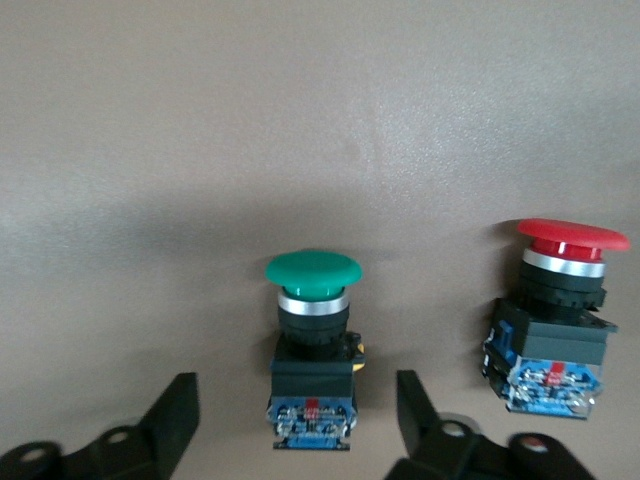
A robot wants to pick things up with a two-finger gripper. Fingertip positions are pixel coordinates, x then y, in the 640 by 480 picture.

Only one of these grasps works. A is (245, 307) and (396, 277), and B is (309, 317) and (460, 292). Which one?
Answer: A

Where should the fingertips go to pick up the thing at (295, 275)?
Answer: [[252, 340], [386, 340]]

